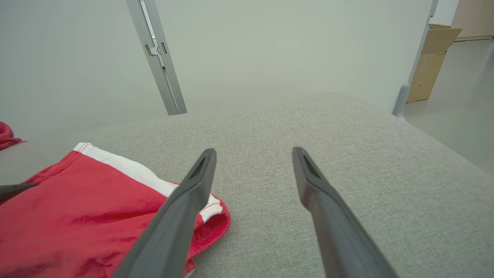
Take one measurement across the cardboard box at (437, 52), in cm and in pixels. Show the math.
Real size ≈ 42.8 cm
Opposite edges: (422, 99), (446, 25)
Size in pixels = √((446 - 422)² + (99 - 25)²) = 78 px
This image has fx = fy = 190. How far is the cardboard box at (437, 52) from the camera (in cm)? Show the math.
Depth = focal length · real size / size in pixels = 190 · 42.8 / 78 = 104.3 cm
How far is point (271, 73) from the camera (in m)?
0.72
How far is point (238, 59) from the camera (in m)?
0.68
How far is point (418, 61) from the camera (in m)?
1.02
